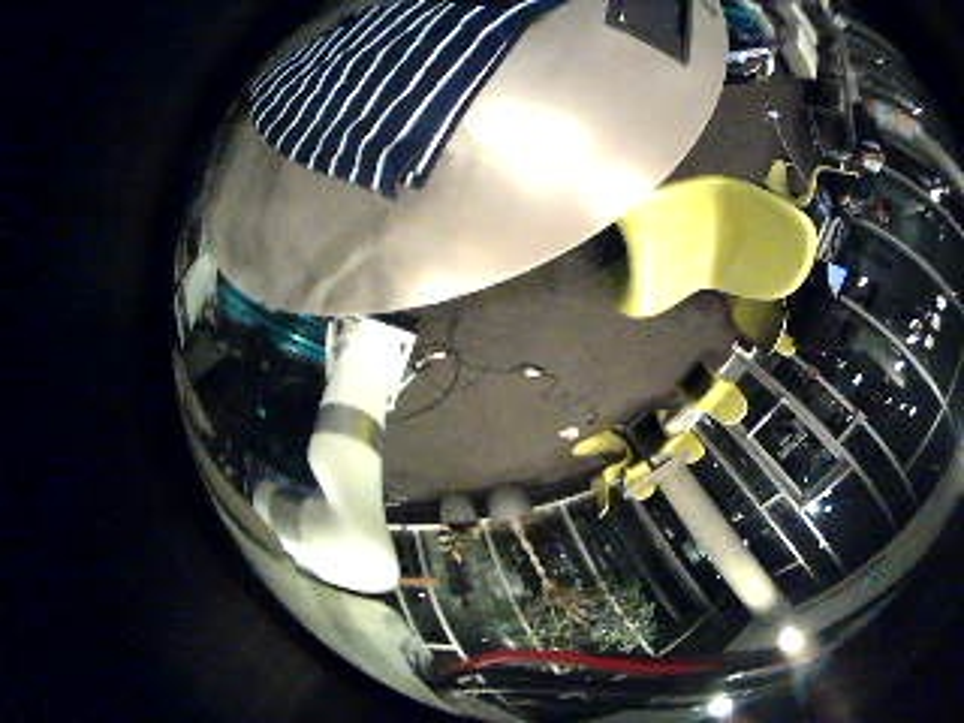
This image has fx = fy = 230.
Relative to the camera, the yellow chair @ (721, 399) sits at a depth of 237.4 cm.
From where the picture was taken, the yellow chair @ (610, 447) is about 235.7 cm away.
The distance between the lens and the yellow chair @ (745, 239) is 72.0 cm.
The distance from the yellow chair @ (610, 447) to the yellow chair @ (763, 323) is 207.3 cm.
